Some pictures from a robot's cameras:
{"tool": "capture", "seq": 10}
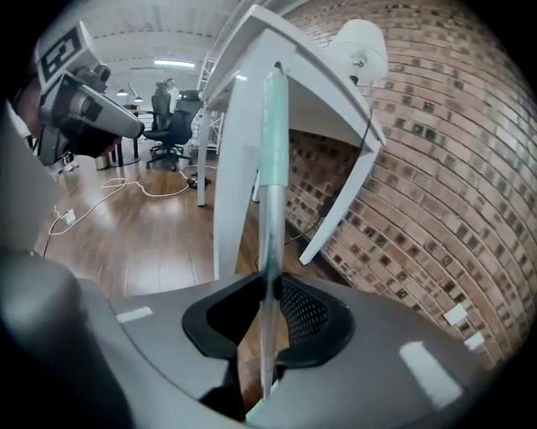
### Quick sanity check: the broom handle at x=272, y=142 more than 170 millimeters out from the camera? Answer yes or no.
No.

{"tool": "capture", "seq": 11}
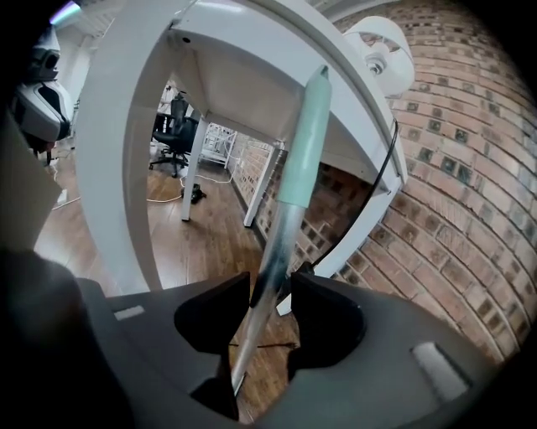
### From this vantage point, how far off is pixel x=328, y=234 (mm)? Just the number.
502

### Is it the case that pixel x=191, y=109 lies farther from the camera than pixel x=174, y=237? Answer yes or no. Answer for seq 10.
Yes.

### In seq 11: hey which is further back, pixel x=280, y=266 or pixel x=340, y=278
pixel x=340, y=278

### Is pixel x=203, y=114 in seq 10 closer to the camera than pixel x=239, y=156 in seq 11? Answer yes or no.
Yes.

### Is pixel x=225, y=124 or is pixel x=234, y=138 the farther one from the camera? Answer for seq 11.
pixel x=234, y=138

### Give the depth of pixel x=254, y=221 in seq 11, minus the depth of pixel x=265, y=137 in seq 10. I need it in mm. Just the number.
1000

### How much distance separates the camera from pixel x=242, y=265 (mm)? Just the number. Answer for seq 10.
626

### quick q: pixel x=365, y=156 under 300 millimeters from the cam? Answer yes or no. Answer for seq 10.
No.

